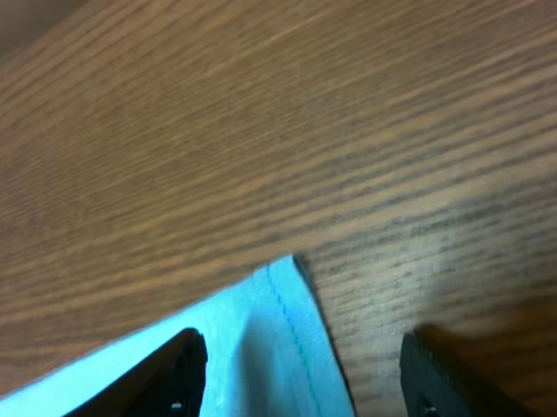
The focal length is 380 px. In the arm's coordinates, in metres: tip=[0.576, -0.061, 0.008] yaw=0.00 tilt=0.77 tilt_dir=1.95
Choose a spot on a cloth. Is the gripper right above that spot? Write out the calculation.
Cloth: at (275, 382)
Spot straight below the gripper: (319, 346)
Gap right in the picture ≈ -0.014 m
Gap up in the picture ≈ -0.010 m
Picture right, in the arm's axes = (cos(yaw), sin(yaw)) = (cos(0.00), sin(0.00)) = (1.000, 0.000)
Picture up, in the arm's axes = (-sin(yaw), cos(yaw)) = (0.000, 1.000)
Move = gap right × picture right + gap up × picture up = -0.014 × (1.000, 0.000) + (-0.010) × (0.000, 1.000) = (-0.014, -0.010) m
New position = tip + move = (0.576, -0.061) + (-0.014, -0.010) = (0.562, -0.071) m
Distance to move = √((-0.014)² + (-0.010)²) = 0.017 m
Lined up (within 0.02 m)? 0.017 < 0.02, so yes
